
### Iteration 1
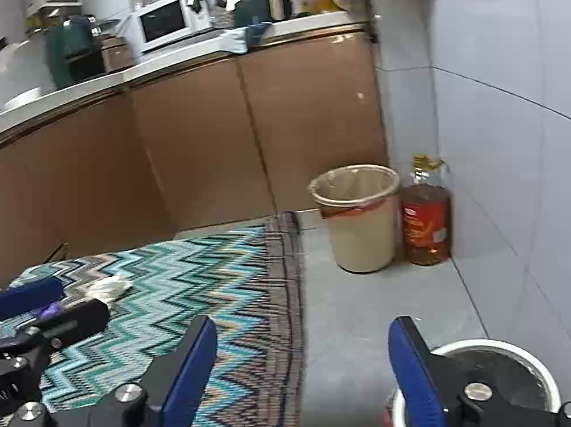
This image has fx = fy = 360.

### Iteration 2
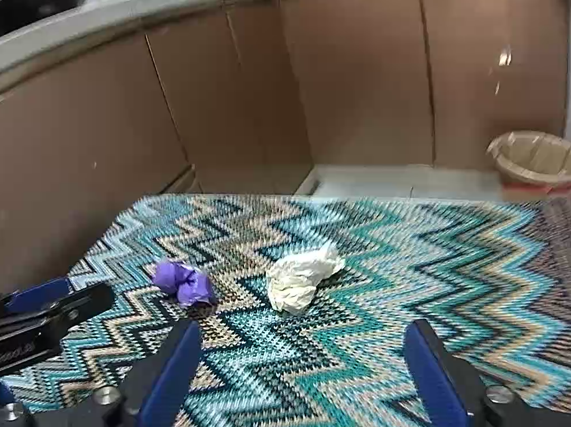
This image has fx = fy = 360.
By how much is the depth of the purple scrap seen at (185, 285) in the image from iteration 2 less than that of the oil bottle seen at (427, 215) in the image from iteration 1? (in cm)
69.5
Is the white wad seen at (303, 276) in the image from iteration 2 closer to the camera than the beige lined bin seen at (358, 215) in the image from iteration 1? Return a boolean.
true
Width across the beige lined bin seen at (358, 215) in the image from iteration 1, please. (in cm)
22.8
